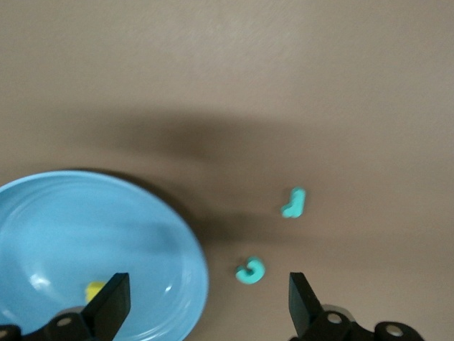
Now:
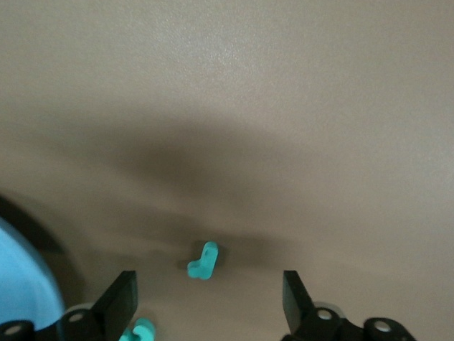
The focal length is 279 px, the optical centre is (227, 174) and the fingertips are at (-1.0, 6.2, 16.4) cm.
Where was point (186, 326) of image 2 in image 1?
[286, 258]
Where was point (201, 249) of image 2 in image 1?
[289, 194]
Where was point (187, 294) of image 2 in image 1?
[283, 232]
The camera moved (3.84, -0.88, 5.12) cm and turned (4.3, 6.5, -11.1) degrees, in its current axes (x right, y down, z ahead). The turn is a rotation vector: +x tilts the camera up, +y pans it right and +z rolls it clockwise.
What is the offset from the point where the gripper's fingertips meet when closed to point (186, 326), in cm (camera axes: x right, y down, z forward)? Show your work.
Match in image 1: (286, 258)
Lens distortion: small
Without the rotation = (286, 258) rotated by (-4.3, -6.5, 11.1) degrees = (235, 287)
Parallax in x = 235 - 186 = 49 px
Pixels from centre = 235 - 227 = 8 px
Depth = (focal length * move right - pixels from centre * move ahead) / parallax = (279 * 3.84 - 8 * 5.12) / 49 = (1071.36 - 40.96) / 49 = 1030.4 / 49 = 21.0 cm
Right of the camera ~ -3.1 cm
Down from the camera ~ 11.6 cm
Offset = (right, down, depth) - fingertips = (-3.1, 11.6, 21.0) - (-1.0, 6.2, 16.4) = (-2.1, 5.4, 4.6) cm
Is that point where the fingertips would close? no
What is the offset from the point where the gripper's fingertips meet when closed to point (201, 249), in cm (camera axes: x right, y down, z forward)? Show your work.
Match in image 1: (289, 194)
Lens distortion: small
Without the rotation = (289, 194) rotated by (-4.3, -6.5, 11.1) degrees = (250, 223)
Parallax in x = 250 - 201 = 49 px
Pixels from centre = 250 - 227 = 23 px
Depth = (focal length * move right - pixels from centre * move ahead) / parallax = (279 * 3.84 - 23 * 5.12) / 49 = (1071.36 - 117.76) / 49 = 953.6 / 49 = 19.5 cm
Right of the camera = (x - centre x) * depth / focal length = (201 - 227) * 19.5 / 279 = -1.8 cm
Down from the camera = (y - centre y) * depth / focal length = (249 - 174) * 19.5 / 279 = 5.2 cm
Offset = (right, down, depth) - fingertips = (-1.8, 5.2, 19.5) - (-1.0, 6.2, 16.4) = (-0.8, -1.0, 3.1) cm
Is that point where the fingertips would close? no
